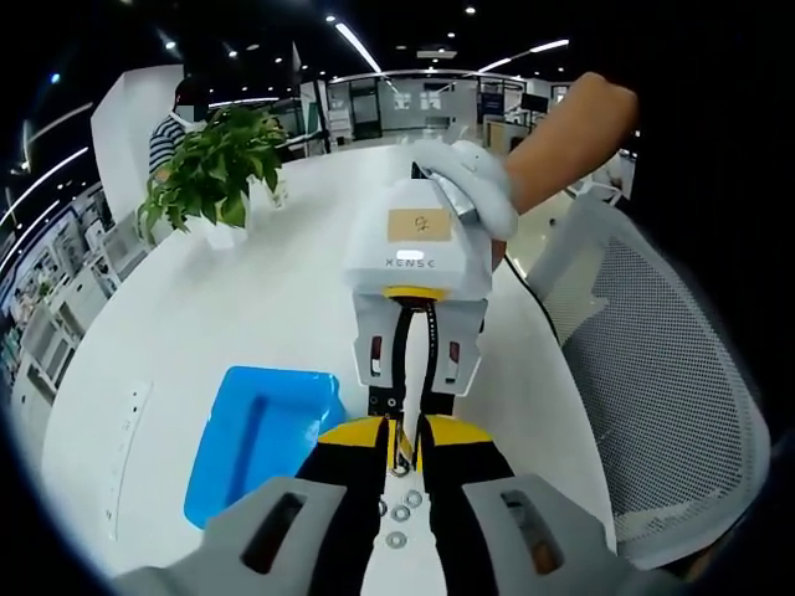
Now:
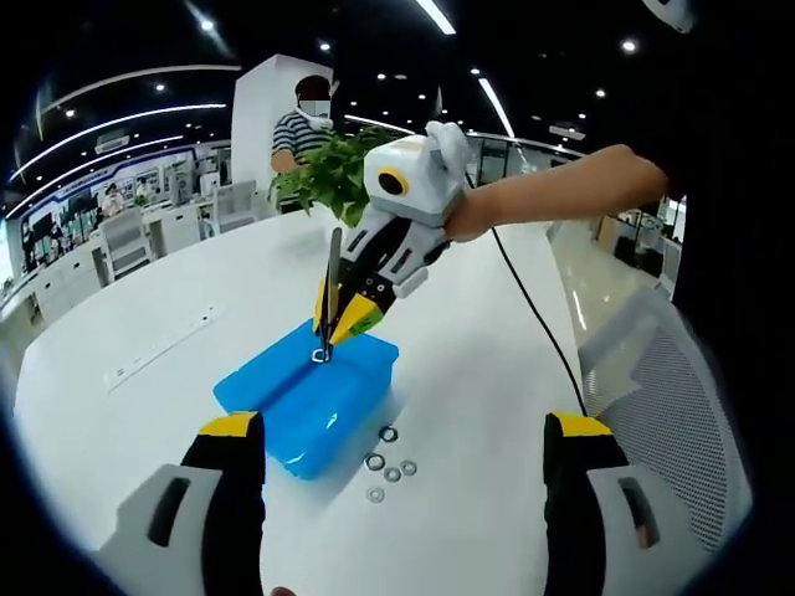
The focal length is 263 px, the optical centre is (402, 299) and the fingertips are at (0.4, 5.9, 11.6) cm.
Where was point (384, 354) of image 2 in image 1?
[316, 384]
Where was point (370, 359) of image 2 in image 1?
[306, 392]
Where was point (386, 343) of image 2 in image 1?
[314, 373]
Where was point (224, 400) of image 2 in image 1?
[195, 516]
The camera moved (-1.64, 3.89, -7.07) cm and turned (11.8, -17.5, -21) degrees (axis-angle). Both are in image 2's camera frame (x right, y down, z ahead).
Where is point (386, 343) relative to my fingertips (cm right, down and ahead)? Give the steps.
In image 1: (314, 373)
Lens distortion: small
Without the rotation = (314, 373) rotated by (-11.8, 17.5, 21) degrees = (363, 404)
Parallax in y = 404 - 343 = 61 px
Pixels from centre = 404 - 299 = 105 px
Depth = (focal length · move down - pixels from centre · move ahead) / parallax = (263 · 3.89 - 105 · (-7.07)) / 61 = (1023.07 - (-742.35)) / 61 = 1765.42 / 61 = 28.9 cm
Right of the camera = (x - centre x) · depth / focal length = (386 - 402) · 28.9 / 263 = -1.8 cm
Down from the camera = (y - centre y) · depth / focal length = (343 - 299) · 28.9 / 263 = 4.8 cm
From the fingertips = (right, down, depth) - fingertips = (-1.8, 4.8, 28.9) - (0.4, 5.9, 11.6) = (-2.2, -1.1, 17.3) cm
Between the fingers? no
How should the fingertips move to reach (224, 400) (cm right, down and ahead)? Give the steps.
In image 1: (195, 516)
Lens distortion: too large to triangulate
Depth by eye ≈ 19.6 cm
Right of the camera ≈ -17.2 cm
Down from the camera ≈ 9.8 cm
From the fingertips = (right, down, depth) - fingertips = (-17.2, 9.8, 19.6) - (0.4, 5.9, 11.6) = (-17.6, 3.9, 8.0) cm
Between the fingers? no
